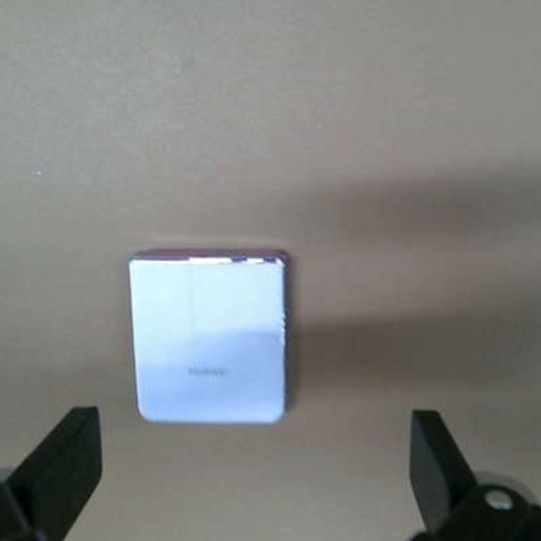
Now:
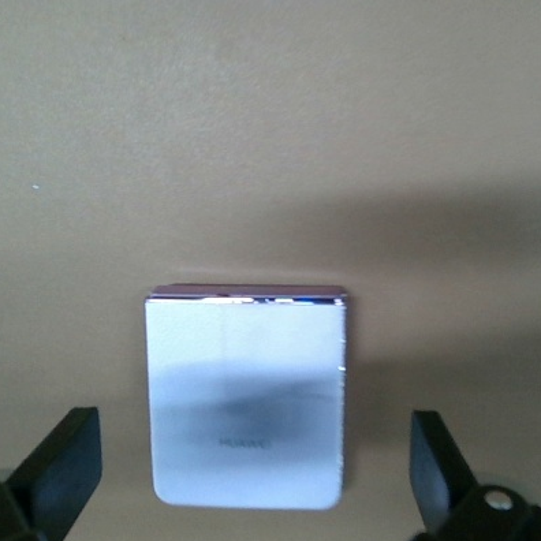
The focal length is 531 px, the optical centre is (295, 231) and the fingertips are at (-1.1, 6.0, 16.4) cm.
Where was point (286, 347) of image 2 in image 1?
[239, 297]
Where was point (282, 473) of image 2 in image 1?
[238, 394]
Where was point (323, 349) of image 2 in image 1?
[267, 298]
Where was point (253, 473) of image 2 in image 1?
[216, 394]
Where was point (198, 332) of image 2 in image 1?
[171, 286]
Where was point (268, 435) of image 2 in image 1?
[226, 364]
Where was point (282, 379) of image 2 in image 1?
[236, 321]
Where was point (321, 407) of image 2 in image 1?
[267, 343]
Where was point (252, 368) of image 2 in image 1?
[213, 313]
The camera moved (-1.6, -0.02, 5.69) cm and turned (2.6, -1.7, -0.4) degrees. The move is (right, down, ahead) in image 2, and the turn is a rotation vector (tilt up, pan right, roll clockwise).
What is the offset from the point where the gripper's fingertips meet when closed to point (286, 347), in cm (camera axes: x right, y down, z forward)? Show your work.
Same point in image 1: (239, 297)
Lens distortion: small
Without the rotation = (239, 297) rotated by (-2.6, 1.7, 0.4) degrees = (254, 321)
Parallax in x = 254 - 286 = -32 px
Pixels from centre = 254 - 295 = -41 px
Depth = (focal length * move right - pixels from centre * move ahead) / parallax = (531 * (-1.6) - (-41) * 5.69) / (-32) = (-849.6 - (-233.29)) / (-32) = -616.31 / (-32) = 19.3 cm
Right of the camera = (x - centre x) * depth / focal length = (286 - 295) * 19.3 / 531 = -0.3 cm
Down from the camera = (y - centre y) * depth / focal length = (347 - 231) * 19.3 / 531 = 4.2 cm
From the fingertips = (right, down, depth) - fingertips = (-0.3, 4.2, 19.3) - (-1.1, 6.0, 16.4) = (0.8, -1.8, 2.9) cm
If I closed now, would that point be between the fingertips? no
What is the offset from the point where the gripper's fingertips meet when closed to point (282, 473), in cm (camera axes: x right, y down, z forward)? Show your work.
Same point in image 1: (238, 394)
Lens distortion: small
Without the rotation = (238, 394) rotated by (-2.6, 1.7, 0.4) degrees = (252, 420)
Parallax in y = 420 - 473 = -53 px
Pixels from centre = 420 - 231 = 189 px
Depth = (focal length * move down - pixels from centre * move ahead) / parallax = (531 * (-0.02) - 189 * 5.69) / (-53) = (-10.62 - 1075.41) / (-53) = -1086.03 / (-53) = 20.5 cm
Right of the camera = (x - centre x) * depth / focal length = (282 - 295) * 20.5 / 531 = -0.5 cm
Down from the camera = (y - centre y) * depth / focal length = (473 - 231) * 20.5 / 531 = 9.3 cm
From the fingertips = (right, down, depth) - fingertips = (-0.5, 9.3, 20.5) - (-1.1, 6.0, 16.4) = (0.6, 3.3, 4.1) cm
If I closed now, would that point be between the fingertips? no
